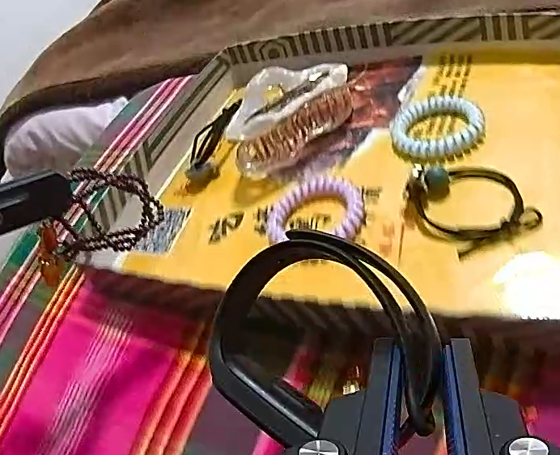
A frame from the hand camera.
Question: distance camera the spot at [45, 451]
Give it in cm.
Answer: 24.8

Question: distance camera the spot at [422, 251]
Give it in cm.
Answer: 22.9

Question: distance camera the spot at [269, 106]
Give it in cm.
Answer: 31.5

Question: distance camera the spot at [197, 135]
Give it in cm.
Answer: 36.5

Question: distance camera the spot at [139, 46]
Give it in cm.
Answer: 67.2

